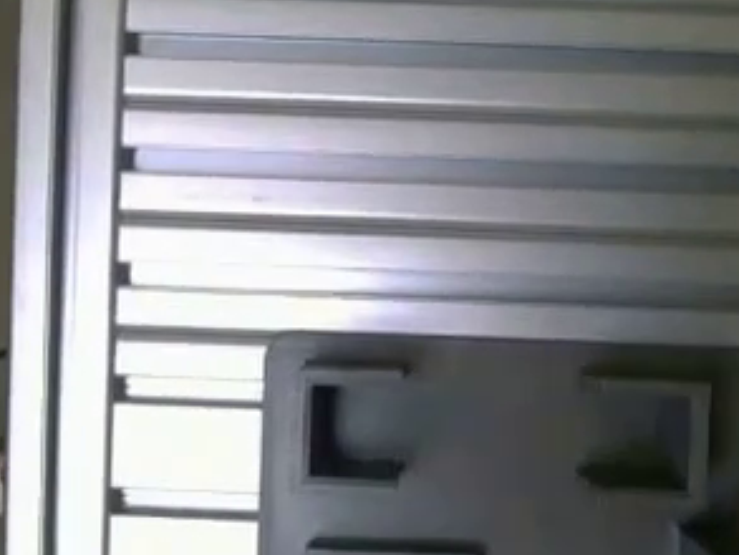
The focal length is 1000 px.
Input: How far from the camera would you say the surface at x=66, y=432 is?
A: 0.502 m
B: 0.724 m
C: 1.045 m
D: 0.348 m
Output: D
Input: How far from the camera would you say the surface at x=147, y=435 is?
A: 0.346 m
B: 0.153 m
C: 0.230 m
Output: A
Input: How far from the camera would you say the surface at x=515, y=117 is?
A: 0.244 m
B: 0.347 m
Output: B
